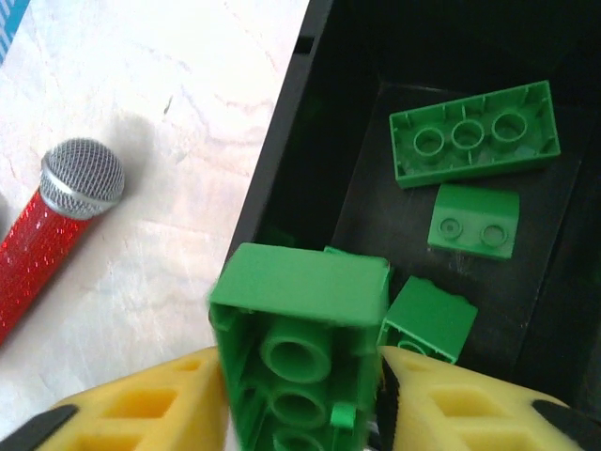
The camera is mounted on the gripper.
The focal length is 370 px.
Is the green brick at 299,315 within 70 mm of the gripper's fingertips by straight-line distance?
yes
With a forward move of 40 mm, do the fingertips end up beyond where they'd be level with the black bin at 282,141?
no
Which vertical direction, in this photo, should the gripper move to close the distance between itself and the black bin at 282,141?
up
